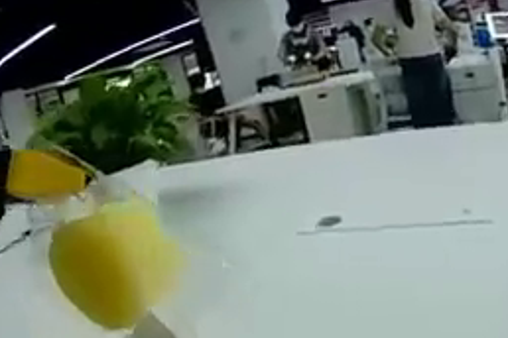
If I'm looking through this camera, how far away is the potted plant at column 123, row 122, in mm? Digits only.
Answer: 802
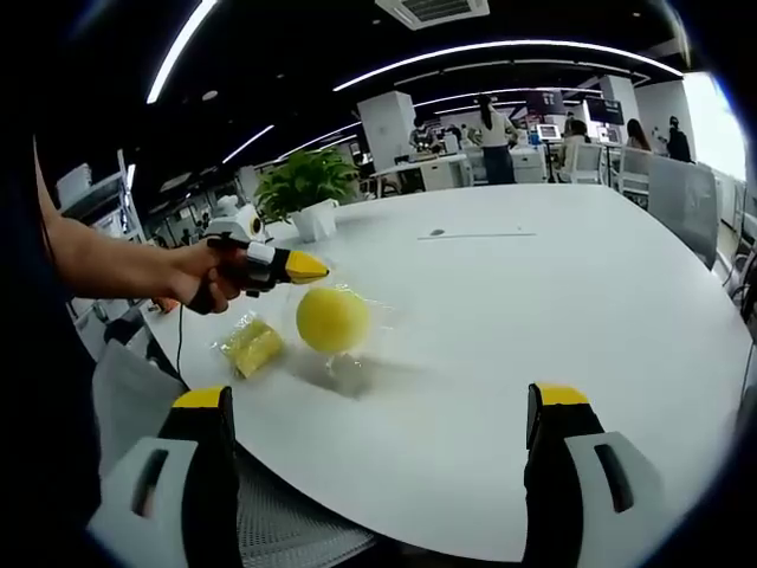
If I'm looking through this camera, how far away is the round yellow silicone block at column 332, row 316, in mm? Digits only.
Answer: 268
